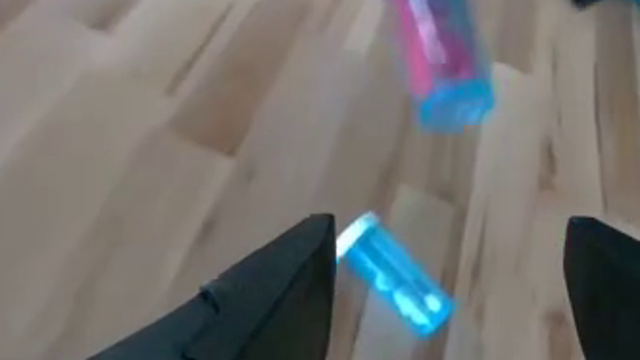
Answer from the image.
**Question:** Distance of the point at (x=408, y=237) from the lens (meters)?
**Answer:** 0.338m

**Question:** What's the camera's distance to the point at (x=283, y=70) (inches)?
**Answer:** 15.0in

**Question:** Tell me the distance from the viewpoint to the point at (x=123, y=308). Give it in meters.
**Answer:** 0.277m

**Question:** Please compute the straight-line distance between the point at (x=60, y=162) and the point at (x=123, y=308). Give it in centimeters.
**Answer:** 7.8cm

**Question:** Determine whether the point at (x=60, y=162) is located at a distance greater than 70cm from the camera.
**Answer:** no

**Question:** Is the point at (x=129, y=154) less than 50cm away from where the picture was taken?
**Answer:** yes

